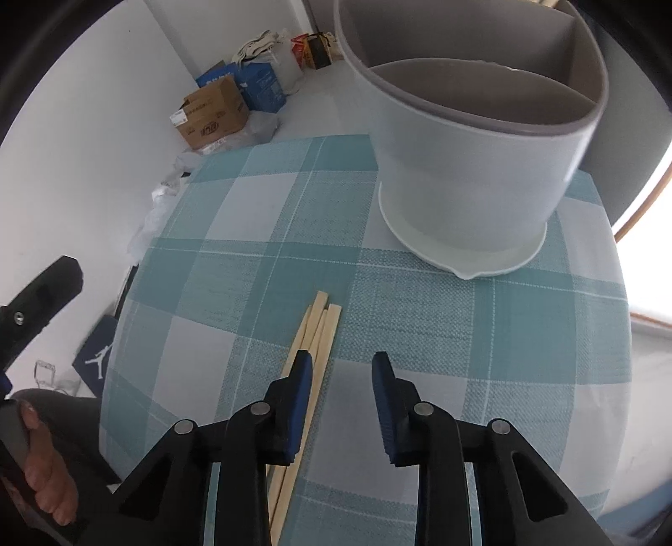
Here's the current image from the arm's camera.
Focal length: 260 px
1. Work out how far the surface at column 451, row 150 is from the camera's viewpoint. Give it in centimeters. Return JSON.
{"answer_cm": 7.0}
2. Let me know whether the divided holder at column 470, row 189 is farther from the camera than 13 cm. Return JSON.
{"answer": false}
